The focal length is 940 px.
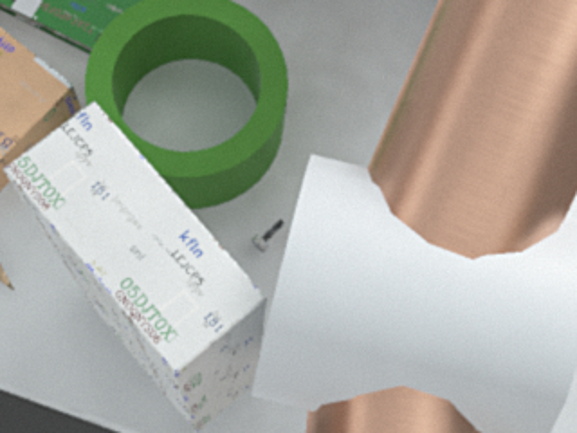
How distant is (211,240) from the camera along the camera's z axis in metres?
0.314

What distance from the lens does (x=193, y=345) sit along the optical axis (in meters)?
0.302

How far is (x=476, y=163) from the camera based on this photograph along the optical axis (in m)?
0.297

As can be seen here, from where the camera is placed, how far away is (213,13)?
49.6 cm

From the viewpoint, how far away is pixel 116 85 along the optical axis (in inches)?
19.55

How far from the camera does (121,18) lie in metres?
0.493

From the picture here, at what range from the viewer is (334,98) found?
1.764ft
